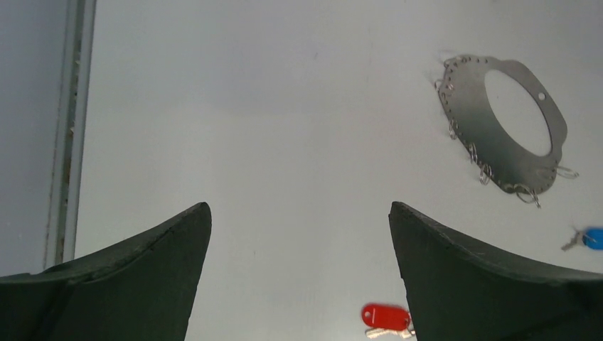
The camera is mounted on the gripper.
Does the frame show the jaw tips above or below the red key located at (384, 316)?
above

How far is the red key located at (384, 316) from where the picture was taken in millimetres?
~308 mm

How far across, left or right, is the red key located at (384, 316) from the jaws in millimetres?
right 84 mm

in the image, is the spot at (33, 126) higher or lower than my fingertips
higher

